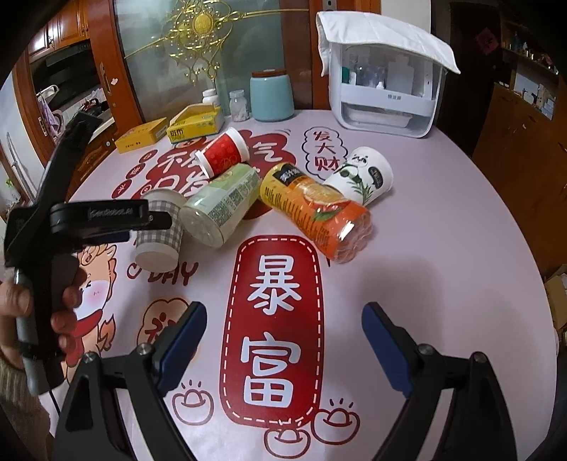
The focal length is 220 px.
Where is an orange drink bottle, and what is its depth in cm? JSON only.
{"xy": [337, 225], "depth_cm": 19.2}
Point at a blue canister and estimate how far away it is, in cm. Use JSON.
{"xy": [270, 87], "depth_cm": 41.3}
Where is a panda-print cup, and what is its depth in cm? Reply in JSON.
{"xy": [365, 176], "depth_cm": 23.7}
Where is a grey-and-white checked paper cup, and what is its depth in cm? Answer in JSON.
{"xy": [156, 247], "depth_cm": 20.3}
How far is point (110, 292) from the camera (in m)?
0.224
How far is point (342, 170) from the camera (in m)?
0.246
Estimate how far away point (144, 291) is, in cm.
22.5
